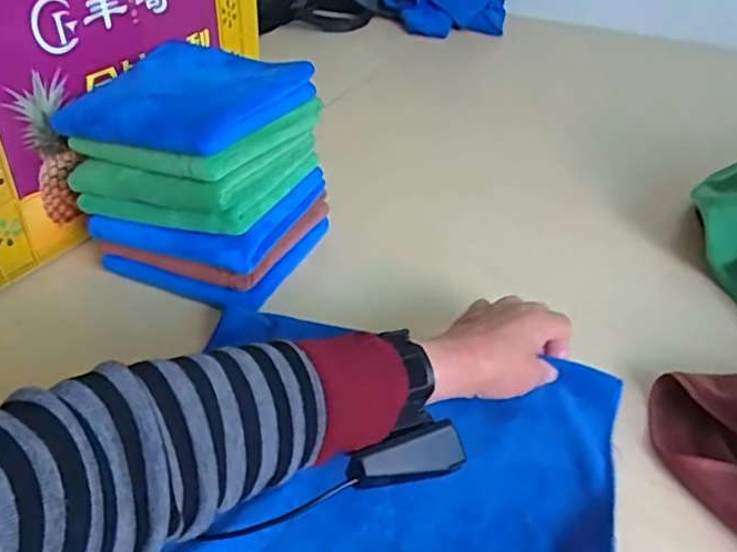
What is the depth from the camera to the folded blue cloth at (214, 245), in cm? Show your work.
Opposite edges: (89, 235), (325, 185)
Physical span across the view ≈ 23.0 cm
Span in the image = sqrt((325 - 89)^2 + (235 - 185)^2) = 241 px
Focal length ≈ 630 px
Depth = focal length * physical span / span in the image = 630 * 23.0 / 241 = 60.1 cm
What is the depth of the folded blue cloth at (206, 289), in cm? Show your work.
Opposite edges: (101, 266), (328, 227)
Physical span across the view ≈ 23.1 cm
Span in the image = sqrt((328 - 101)^2 + (266 - 227)^2) = 230 px
Depth = focal length * physical span / span in the image = 630 * 23.1 / 230 = 63.3 cm
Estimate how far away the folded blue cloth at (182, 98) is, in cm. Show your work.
Opposite edges: (51, 125), (313, 67)
Physical span across the view ≈ 23.0 cm
Span in the image = sqrt((313 - 51)^2 + (125 - 67)^2) = 268 px
Depth = focal length * physical span / span in the image = 630 * 23.0 / 268 = 54.1 cm
